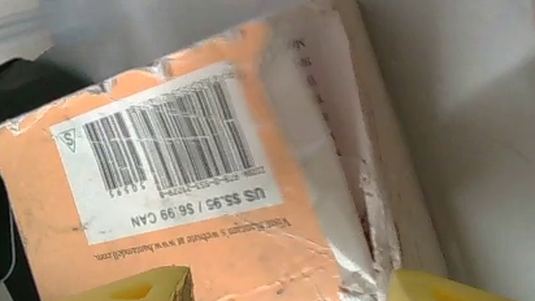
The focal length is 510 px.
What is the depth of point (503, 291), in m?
0.110
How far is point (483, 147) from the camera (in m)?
0.100
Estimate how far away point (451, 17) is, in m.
0.095
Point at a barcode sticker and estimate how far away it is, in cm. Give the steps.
Location: (172, 156)
Edge pixels: (141, 93), (186, 223)
Size in pixels = sqrt((186 - 141)^2 + (223 - 93)^2) = 138 px
True size ≈ 2.9 cm
Distance = focal length * true size / size in pixels = 510 * 2.9 / 138 = 10.7 cm
